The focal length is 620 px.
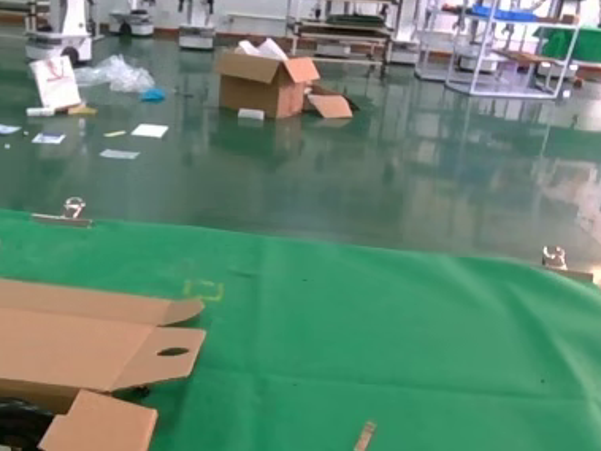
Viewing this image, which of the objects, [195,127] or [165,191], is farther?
[195,127]

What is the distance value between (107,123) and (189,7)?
2493 mm

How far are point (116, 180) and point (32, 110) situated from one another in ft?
3.950

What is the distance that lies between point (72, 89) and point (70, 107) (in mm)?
109

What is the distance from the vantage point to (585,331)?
2.055ft

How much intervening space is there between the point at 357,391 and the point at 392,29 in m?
5.313

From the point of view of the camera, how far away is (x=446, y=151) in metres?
3.729

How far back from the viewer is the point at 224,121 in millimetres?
3907

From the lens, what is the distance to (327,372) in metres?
0.526

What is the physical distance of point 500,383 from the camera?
1.767 feet

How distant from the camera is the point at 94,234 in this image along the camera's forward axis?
0.700 metres

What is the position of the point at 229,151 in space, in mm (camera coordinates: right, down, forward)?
(-401, -409, 3443)

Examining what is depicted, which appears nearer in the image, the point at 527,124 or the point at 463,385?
the point at 463,385

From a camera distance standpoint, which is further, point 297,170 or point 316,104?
point 316,104

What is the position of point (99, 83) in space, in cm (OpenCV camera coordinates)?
(-147.6, -104.1, 443.1)

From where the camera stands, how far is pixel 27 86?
417.0 centimetres

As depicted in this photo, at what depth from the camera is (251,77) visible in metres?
3.955

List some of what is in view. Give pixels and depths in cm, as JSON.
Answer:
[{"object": "glossy dark-green floor", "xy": [382, 167], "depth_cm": 345.6}]
